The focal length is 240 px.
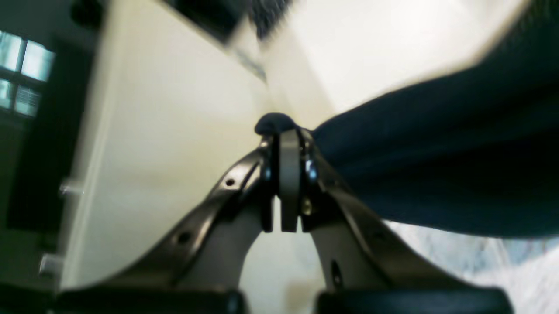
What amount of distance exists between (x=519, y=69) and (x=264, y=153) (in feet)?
0.688

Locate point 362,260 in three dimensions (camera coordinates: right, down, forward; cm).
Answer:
(1.9, 2.5, 5.8)

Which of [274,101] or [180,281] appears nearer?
[180,281]

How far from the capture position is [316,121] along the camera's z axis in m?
0.632

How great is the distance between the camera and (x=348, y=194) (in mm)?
79

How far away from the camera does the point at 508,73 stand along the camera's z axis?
0.176 m

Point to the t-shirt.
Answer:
(441, 162)

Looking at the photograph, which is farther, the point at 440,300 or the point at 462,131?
the point at 462,131

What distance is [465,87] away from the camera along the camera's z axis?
176 mm

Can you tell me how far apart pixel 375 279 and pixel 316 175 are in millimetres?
43

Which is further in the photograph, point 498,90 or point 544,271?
point 544,271

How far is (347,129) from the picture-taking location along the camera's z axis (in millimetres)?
173

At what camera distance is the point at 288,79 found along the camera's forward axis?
2.446 ft

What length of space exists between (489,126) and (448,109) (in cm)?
4.0

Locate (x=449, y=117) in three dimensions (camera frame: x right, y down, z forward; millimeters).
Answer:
(125, -32, 179)

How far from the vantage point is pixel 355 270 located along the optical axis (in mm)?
63

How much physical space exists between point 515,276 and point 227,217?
42.5cm

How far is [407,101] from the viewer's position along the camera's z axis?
178 millimetres
